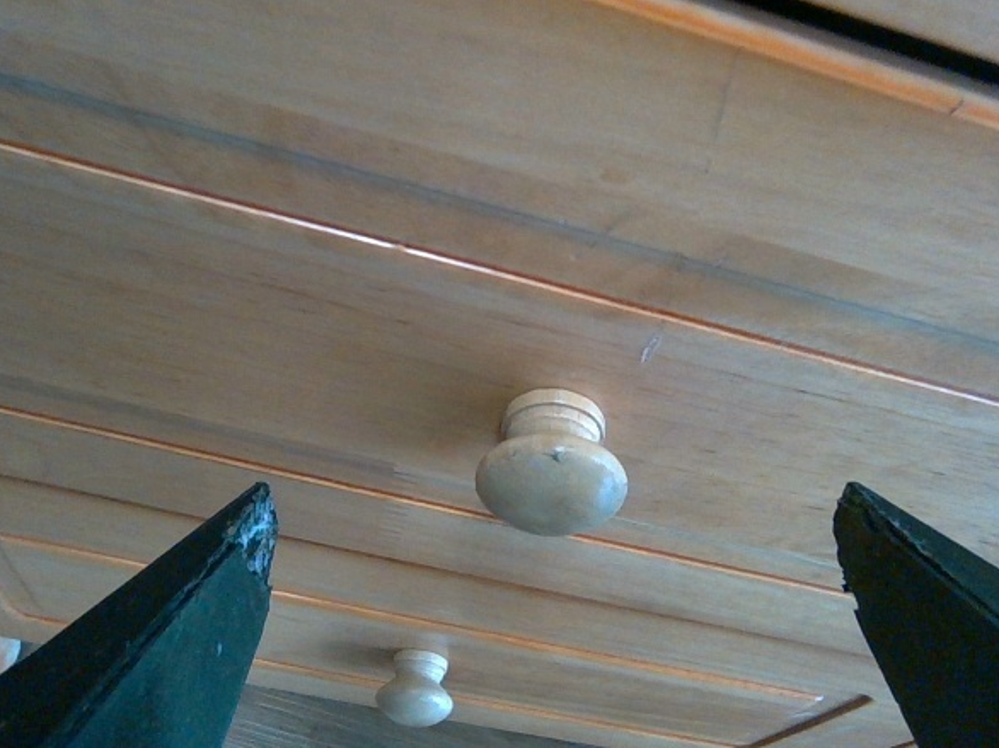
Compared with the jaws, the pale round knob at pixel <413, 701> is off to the left.
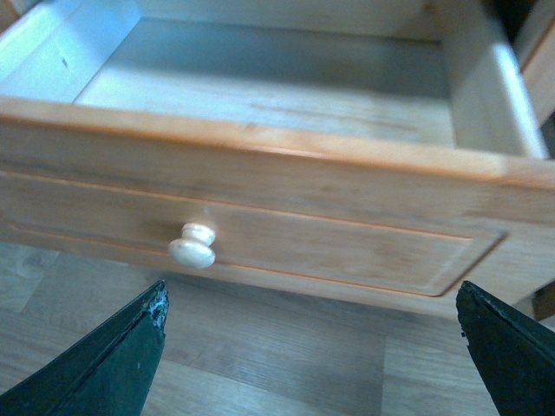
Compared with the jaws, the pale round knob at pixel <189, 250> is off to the left.
